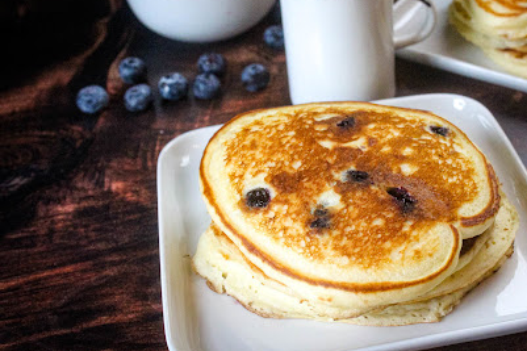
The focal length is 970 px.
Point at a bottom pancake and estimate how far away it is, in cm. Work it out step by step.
Position in the image: (405, 313)
Opposite edges: (208, 284), (502, 263)
Size in the image = √((502 - 208)² + (284 - 263)²) = 295 px
True size ≈ 12.3 cm
Distance = focal length · true size / size in the image = 970 · 12.3 / 295 = 40.4 cm
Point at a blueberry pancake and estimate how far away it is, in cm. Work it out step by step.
Position in the image: (346, 210)
Opposite edges: (209, 210), (514, 213)
Size in the image = √((514 - 209)² + (213 - 210)²) = 305 px
True size ≈ 12.8 cm
Distance = focal length · true size / size in the image = 970 · 12.8 / 305 = 40.7 cm
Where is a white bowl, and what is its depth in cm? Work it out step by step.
Position in the image: (201, 8)
Opposite edges: (133, 11), (272, 5)
Size in the image = √((272 - 133)² + (11 - 5)²) = 139 px
True size ≈ 8.3 cm
Distance = focal length · true size / size in the image = 970 · 8.3 / 139 = 57.9 cm
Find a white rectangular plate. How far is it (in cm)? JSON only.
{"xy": [338, 343], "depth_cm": 38.9}
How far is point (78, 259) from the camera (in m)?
0.457
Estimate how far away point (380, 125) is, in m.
0.447
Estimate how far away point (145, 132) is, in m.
0.538
